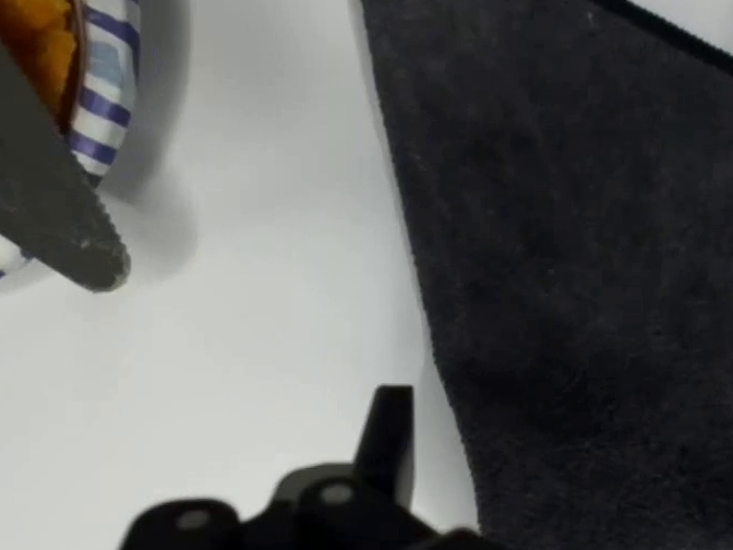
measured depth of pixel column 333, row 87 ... 25.8 centimetres
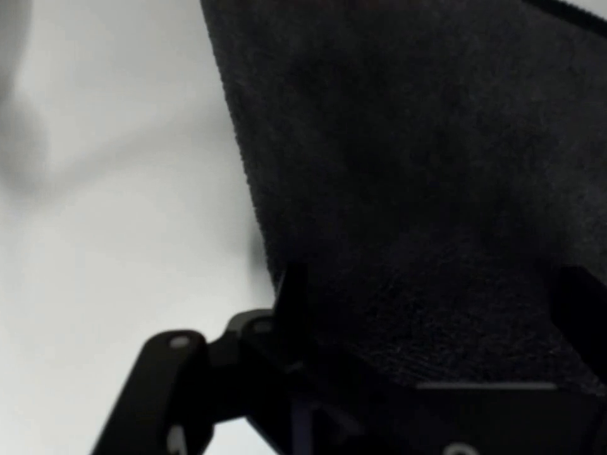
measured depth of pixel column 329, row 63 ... 15.7 centimetres
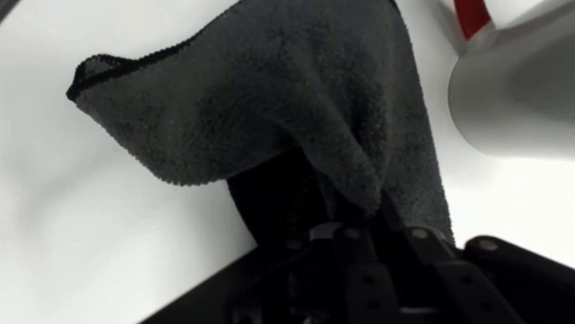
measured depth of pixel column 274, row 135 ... 15.2 centimetres
